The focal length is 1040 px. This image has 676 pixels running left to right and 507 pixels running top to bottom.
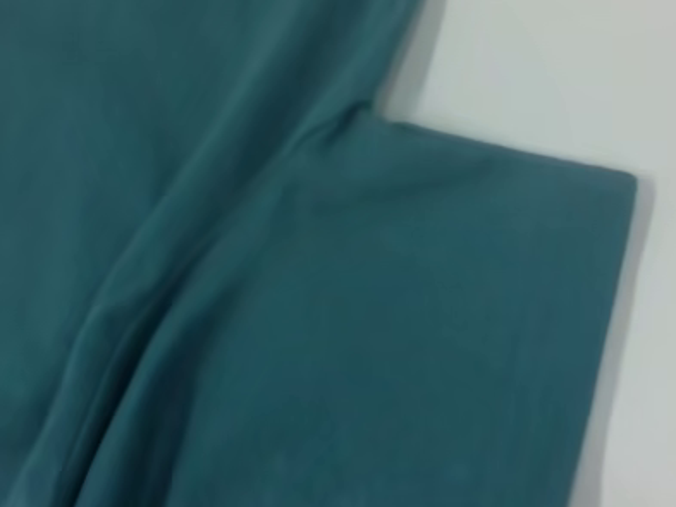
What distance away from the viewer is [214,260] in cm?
27.9

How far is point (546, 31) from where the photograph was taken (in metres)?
0.288

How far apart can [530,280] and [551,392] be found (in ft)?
0.094

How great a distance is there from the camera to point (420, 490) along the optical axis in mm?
247

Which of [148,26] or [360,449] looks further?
[148,26]

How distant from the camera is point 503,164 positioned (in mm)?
273

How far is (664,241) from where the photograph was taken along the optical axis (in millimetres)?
259

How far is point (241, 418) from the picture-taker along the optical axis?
0.263m

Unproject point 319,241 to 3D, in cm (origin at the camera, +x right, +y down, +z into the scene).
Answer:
(-0.5, -0.3, 27.6)

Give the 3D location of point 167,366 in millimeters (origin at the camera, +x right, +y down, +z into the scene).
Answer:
(-44, 30, 269)

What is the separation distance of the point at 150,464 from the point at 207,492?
16 mm

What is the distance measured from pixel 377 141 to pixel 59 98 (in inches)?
4.00

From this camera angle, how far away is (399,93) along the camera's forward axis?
0.291 metres

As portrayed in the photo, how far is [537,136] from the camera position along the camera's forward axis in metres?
0.277

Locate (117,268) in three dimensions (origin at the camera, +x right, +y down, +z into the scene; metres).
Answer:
(-0.060, 0.004, 0.281)

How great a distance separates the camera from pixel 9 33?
330mm

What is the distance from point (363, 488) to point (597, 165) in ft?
0.329

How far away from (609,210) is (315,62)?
0.299 ft

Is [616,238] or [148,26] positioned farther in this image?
[148,26]

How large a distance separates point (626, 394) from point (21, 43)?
8.26 inches
